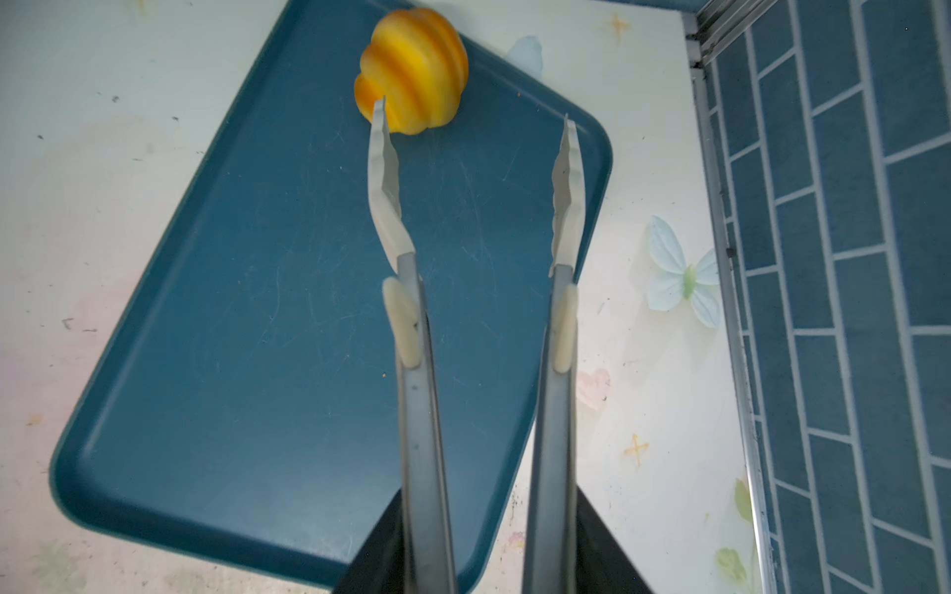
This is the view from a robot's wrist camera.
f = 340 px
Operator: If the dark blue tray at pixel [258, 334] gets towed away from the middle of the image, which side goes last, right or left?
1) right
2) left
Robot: 1
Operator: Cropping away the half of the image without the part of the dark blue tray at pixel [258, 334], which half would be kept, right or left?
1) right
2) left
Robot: 2
